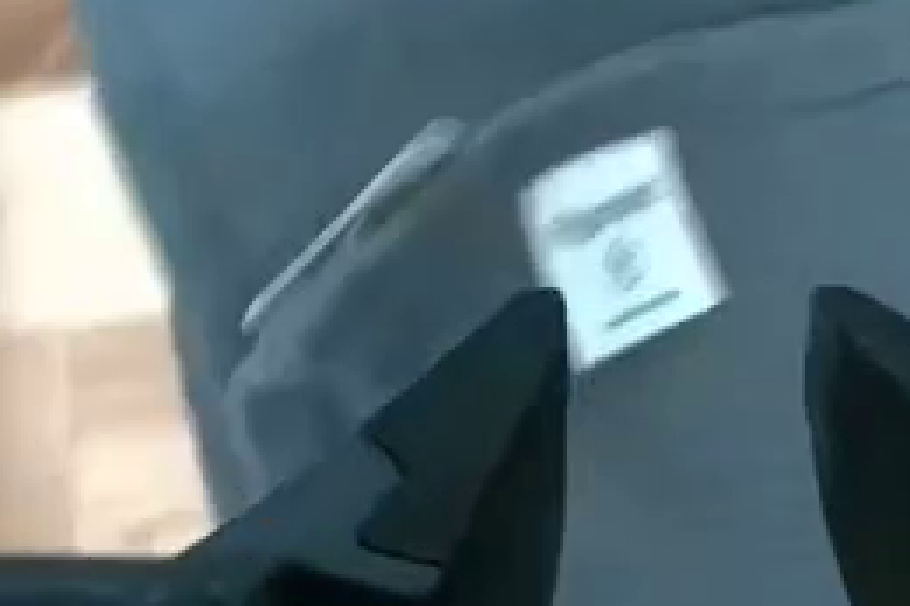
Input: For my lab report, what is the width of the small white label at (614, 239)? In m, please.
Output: 0.027 meters
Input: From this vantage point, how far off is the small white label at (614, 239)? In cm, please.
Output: 18.6 centimeters
